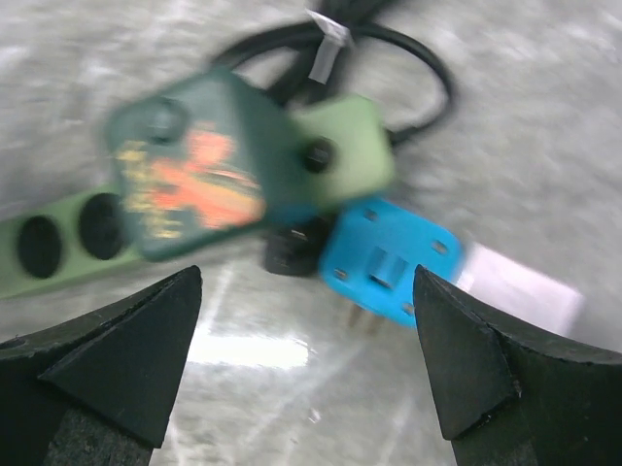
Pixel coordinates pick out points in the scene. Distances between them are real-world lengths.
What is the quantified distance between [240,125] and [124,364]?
3.04 inches

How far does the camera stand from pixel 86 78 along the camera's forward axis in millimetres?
260

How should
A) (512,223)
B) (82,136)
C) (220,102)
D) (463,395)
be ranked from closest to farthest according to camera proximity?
(463,395), (220,102), (512,223), (82,136)

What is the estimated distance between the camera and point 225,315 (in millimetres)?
231

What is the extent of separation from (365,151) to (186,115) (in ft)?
0.263

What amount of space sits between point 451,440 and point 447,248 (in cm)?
10.9

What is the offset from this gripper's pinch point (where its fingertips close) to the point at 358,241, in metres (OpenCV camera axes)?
(0.027, -0.013, 0.056)

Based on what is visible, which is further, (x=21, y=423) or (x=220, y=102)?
(x=220, y=102)

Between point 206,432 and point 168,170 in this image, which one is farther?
point 206,432

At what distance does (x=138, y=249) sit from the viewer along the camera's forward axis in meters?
0.131

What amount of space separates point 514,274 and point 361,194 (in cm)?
8.4

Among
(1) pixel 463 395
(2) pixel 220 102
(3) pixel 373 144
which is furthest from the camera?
(3) pixel 373 144

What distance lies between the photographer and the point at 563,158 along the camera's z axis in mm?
208

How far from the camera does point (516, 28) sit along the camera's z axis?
0.711 feet

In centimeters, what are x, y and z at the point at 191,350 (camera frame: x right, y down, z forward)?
(-7.7, 7.4, 23.3)

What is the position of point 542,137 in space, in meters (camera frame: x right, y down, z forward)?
(0.125, -0.052, 0.210)

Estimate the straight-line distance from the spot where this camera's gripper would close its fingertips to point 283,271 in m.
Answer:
0.067

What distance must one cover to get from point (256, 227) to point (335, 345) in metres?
0.115

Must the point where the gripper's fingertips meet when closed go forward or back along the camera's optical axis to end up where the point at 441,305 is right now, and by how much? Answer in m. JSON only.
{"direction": "back", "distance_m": 0.036}

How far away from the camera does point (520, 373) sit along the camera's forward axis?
6.9 cm

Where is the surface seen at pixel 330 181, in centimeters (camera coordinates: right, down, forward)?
(0.6, -2.3, 17.5)

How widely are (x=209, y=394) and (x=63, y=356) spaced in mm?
176

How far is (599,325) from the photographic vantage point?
0.653 ft

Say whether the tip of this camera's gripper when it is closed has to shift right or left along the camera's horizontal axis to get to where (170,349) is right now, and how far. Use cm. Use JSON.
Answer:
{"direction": "left", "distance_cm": 4.1}

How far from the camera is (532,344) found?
76mm

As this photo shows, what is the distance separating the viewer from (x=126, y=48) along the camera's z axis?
256 mm
